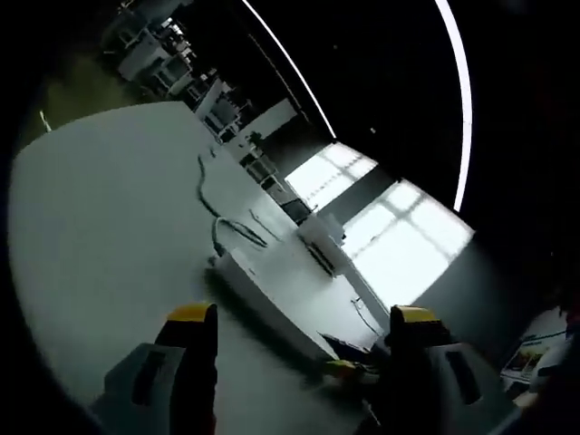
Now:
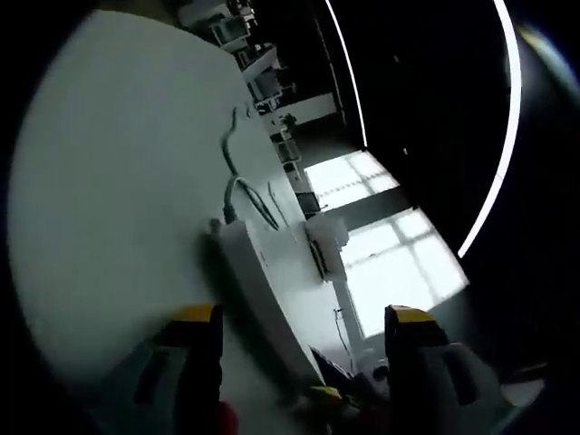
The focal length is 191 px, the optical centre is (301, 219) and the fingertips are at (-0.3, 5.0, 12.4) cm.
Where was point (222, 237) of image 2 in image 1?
[219, 268]
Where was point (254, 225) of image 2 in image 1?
[243, 251]
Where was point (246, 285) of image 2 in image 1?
[250, 301]
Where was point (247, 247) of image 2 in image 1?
[240, 271]
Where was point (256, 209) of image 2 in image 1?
[243, 236]
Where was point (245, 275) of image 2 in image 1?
[246, 293]
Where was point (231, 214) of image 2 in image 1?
[221, 248]
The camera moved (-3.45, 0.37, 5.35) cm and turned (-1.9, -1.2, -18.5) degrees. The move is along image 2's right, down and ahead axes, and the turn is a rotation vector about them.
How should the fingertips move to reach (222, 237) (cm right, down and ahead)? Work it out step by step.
Match in image 1: (219, 268)
Lens distortion: small
With the camera's turn undone = (219, 268) rotated by (1.9, 1.2, 18.5) degrees = (214, 234)
Shift in x = 214 − 222 = -8 px, too small to triangulate
Depth ≈ 13.5 cm
Right of the camera ≈ -6.0 cm
Down from the camera ≈ 1.4 cm
From the fingertips = (right, down, depth) − fingertips = (-6.0, 1.4, 13.5) − (-0.3, 5.0, 12.4) = (-5.7, -3.6, 1.1) cm
Between the fingers? no
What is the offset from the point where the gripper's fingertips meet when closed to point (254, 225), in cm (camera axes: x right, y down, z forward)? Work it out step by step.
Match in image 1: (243, 251)
Lens distortion: too large to triangulate
Depth ≈ 29.3 cm
Right of the camera ≈ -7.4 cm
Down from the camera ≈ 1.0 cm
From the fingertips = (right, down, depth) − fingertips = (-7.4, 1.0, 29.3) − (-0.3, 5.0, 12.4) = (-7.1, -4.0, 16.9) cm
Between the fingers? no
